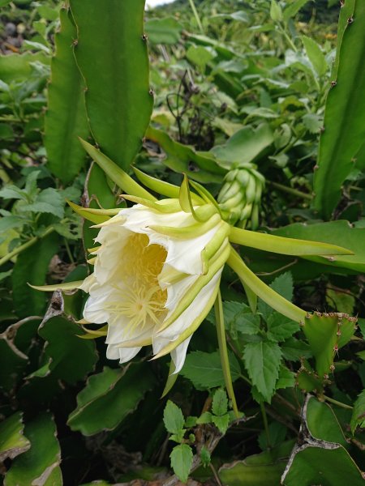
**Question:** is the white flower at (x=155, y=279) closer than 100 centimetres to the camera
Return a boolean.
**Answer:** True

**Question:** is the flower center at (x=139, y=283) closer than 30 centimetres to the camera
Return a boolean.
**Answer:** False

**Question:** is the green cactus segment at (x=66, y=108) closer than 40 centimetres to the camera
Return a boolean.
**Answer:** False

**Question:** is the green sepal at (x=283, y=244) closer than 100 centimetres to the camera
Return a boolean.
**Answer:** True

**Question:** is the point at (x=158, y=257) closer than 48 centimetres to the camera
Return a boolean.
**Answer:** False

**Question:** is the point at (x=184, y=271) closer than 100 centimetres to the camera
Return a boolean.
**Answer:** True

